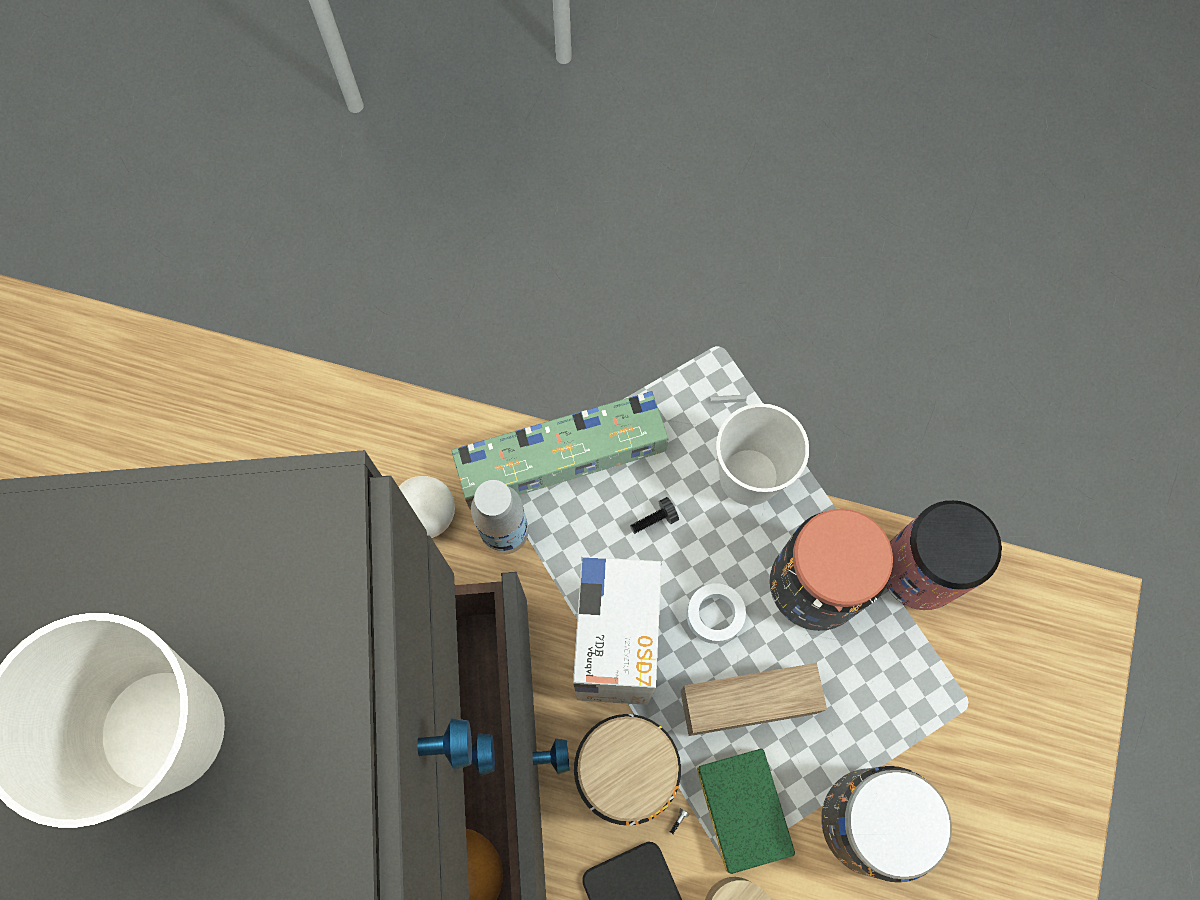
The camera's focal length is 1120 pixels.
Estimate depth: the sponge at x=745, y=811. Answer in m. 0.927m
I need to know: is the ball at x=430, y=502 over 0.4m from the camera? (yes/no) Yes
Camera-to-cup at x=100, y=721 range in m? 0.545m
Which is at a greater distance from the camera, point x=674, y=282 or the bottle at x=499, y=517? Point x=674, y=282
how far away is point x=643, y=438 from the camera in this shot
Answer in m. 1.006m
